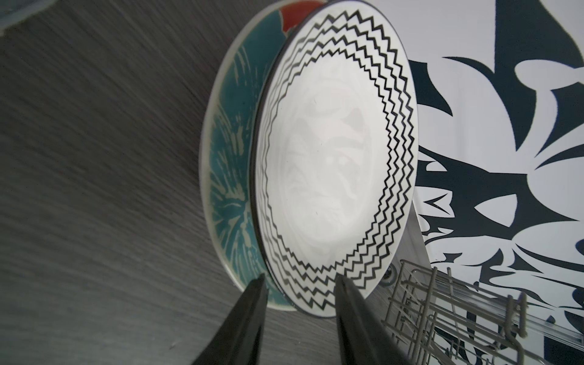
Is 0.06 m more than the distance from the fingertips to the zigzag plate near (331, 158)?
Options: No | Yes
No
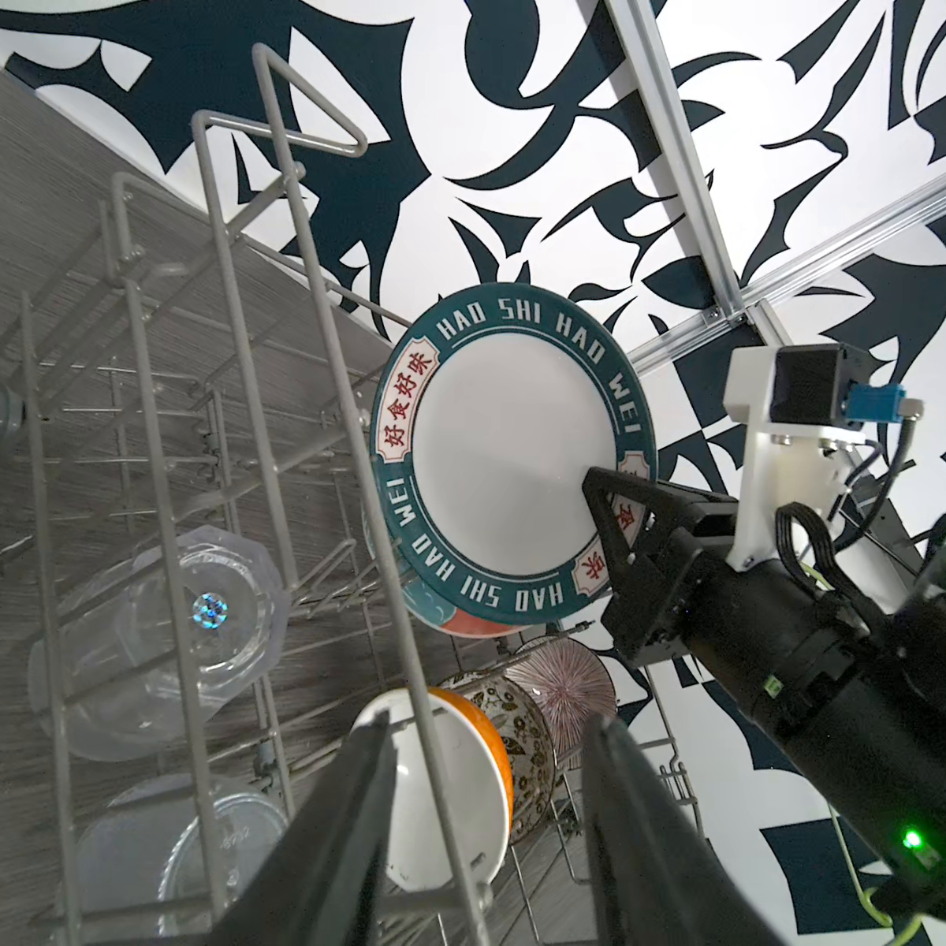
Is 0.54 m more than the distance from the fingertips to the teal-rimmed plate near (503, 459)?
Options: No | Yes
Yes
